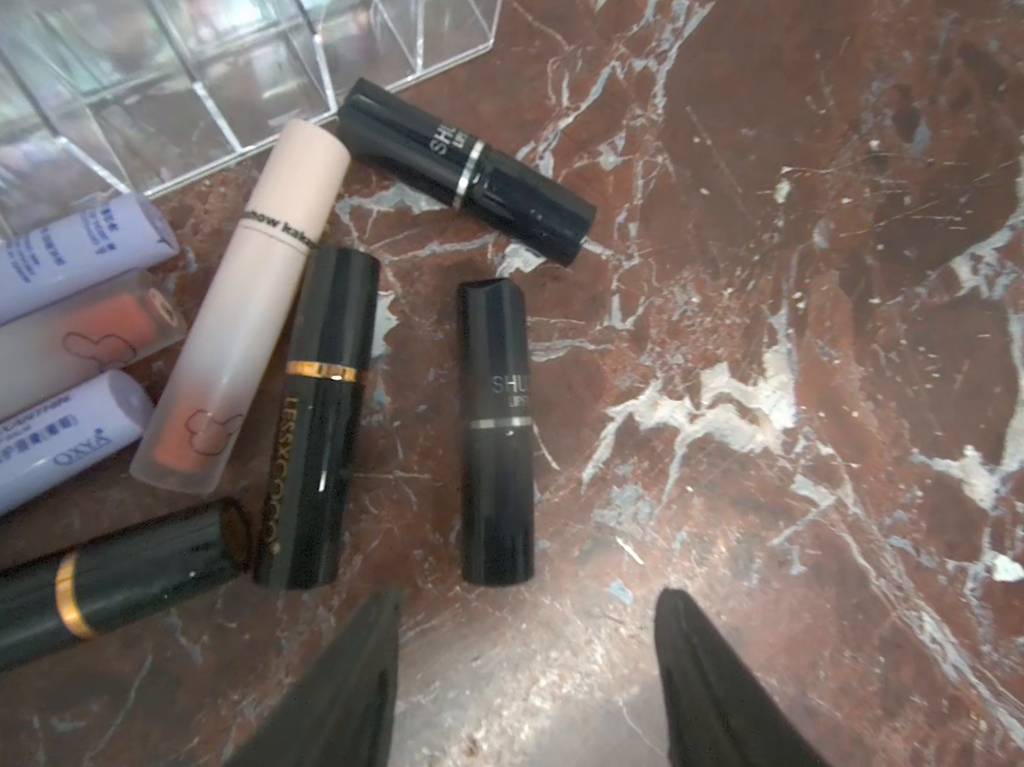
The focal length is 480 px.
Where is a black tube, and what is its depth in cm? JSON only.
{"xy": [393, 134], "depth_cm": 13.1}
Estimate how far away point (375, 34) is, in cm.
15.1
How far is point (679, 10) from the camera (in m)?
0.181
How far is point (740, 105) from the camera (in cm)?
18.2
